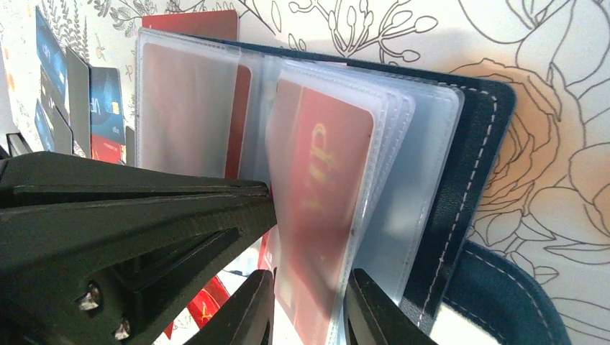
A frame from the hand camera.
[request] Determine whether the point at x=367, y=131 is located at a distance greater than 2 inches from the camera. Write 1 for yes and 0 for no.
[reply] 1
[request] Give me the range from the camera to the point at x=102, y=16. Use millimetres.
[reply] about 207 millimetres
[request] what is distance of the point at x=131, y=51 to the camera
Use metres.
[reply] about 0.190 metres
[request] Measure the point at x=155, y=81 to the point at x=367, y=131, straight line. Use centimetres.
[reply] about 10.7 centimetres
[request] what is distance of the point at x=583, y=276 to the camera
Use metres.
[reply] about 0.071 metres
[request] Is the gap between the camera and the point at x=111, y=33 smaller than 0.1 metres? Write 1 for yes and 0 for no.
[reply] 0
